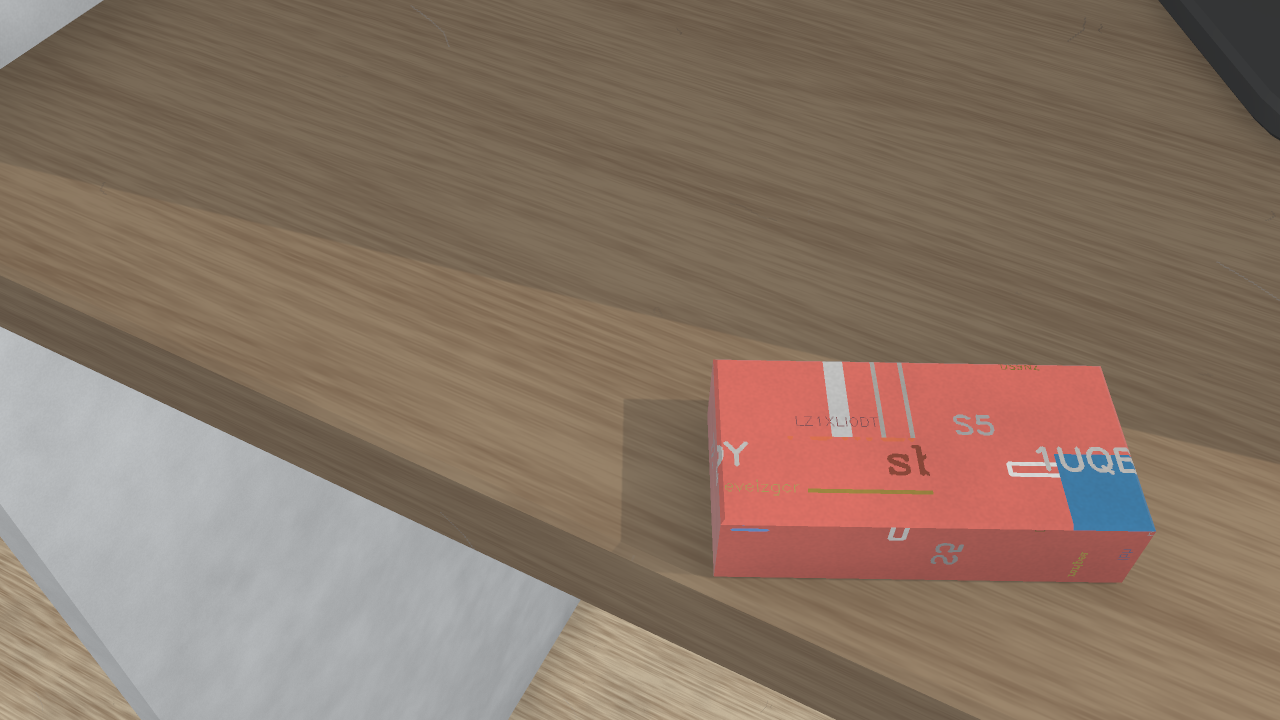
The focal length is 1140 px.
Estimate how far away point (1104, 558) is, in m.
0.217
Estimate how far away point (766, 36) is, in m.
0.345
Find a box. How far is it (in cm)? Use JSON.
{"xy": [920, 472], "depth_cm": 21.6}
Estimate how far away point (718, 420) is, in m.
0.224
